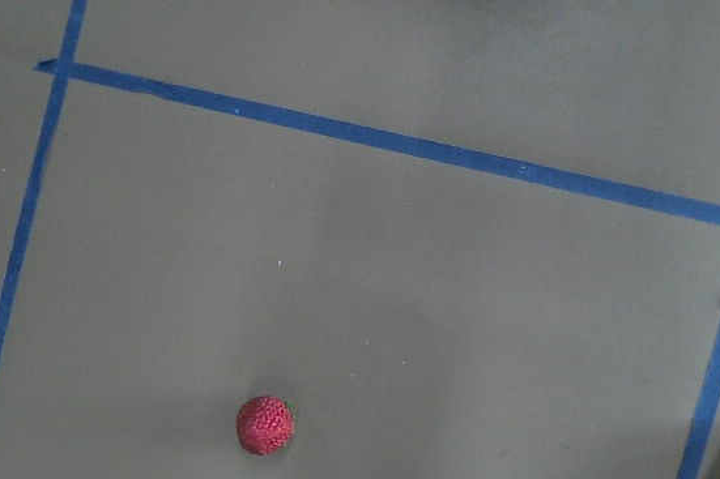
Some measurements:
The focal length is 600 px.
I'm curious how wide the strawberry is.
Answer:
0.030 meters
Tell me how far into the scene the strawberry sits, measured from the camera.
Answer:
0.318 meters
